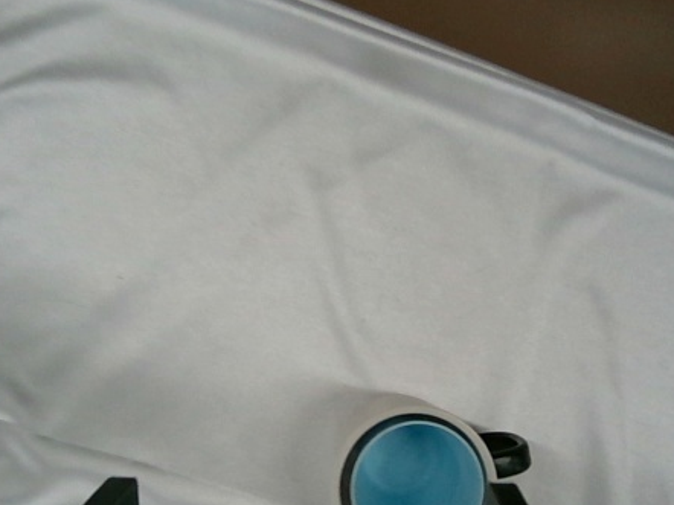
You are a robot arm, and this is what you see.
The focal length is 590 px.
Tell me the distance between the camera and the surface at (497, 402). [millimeters] Leave out the unit.
419

Tell me the distance between the camera and the surface at (441, 156). [millimeters] Leave out the unit.
439

Tell me the distance between the camera and the surface at (9, 80). [millimeters] Leave out the unit.
441

